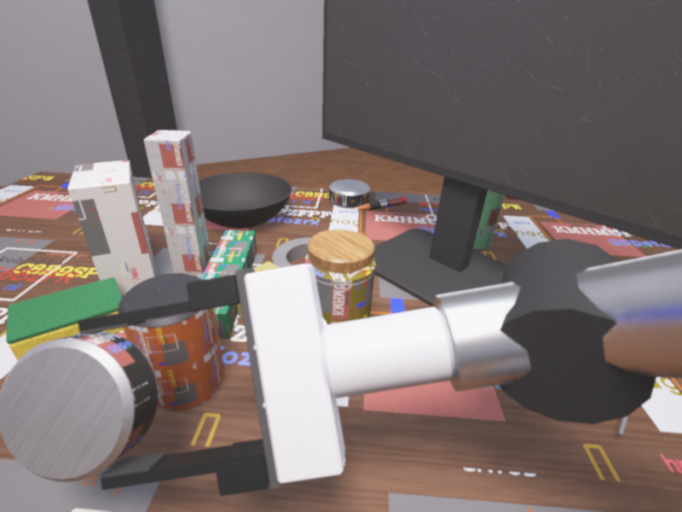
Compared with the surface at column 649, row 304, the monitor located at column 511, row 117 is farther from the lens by ten inches.
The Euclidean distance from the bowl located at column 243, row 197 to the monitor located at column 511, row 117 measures twenty inches.
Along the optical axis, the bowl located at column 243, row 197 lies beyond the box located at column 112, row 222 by twelve inches.
